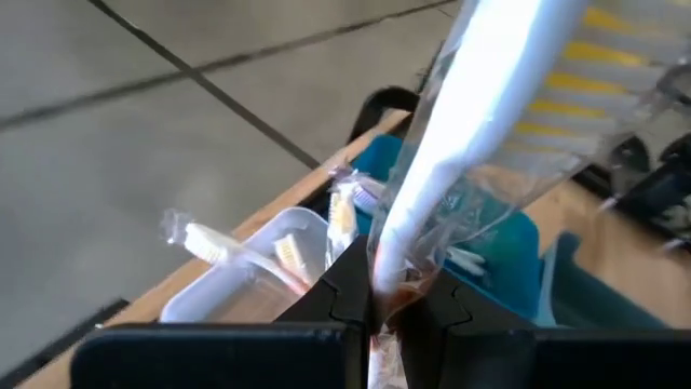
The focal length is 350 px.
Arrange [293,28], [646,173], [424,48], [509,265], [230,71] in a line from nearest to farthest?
[509,265] < [646,173] < [230,71] < [293,28] < [424,48]

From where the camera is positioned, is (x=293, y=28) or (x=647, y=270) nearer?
(x=647, y=270)

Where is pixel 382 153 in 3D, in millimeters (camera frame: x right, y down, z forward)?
(37, -46, 372)

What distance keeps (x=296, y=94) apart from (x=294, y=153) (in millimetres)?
555

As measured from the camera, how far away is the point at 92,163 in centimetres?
138.9

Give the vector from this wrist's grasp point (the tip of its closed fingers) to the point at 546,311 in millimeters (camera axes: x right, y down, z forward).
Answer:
(136, 65, 144)

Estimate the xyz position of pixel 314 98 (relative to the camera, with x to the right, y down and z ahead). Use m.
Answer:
(-0.207, -0.616, 2.189)

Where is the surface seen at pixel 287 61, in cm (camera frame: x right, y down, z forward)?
(-41.5, -94.2, 241.1)

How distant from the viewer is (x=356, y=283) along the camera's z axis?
74 millimetres

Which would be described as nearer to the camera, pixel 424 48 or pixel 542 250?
pixel 542 250

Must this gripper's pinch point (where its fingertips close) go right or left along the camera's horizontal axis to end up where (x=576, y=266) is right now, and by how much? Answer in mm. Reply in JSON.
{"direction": "right", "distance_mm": 221}

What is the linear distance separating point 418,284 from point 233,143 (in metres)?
1.756

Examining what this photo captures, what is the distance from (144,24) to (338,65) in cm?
128.8

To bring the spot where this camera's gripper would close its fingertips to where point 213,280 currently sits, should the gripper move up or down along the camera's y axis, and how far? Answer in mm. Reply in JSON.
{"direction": "down", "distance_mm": 32}

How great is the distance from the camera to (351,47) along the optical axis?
2.897 m

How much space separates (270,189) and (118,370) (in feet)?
5.164

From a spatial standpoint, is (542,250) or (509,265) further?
(542,250)

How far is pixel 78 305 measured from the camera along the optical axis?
3.412 feet

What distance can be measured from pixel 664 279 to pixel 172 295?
23.70 inches

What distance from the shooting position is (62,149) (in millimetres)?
1387

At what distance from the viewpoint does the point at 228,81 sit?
2.038 meters

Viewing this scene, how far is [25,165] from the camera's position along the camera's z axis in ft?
4.240

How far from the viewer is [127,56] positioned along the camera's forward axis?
1912mm

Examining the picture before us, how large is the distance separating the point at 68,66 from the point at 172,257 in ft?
4.100

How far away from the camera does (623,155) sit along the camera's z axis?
0.633 m

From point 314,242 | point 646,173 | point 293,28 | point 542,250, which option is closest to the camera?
point 314,242

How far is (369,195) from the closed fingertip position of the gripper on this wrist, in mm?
182
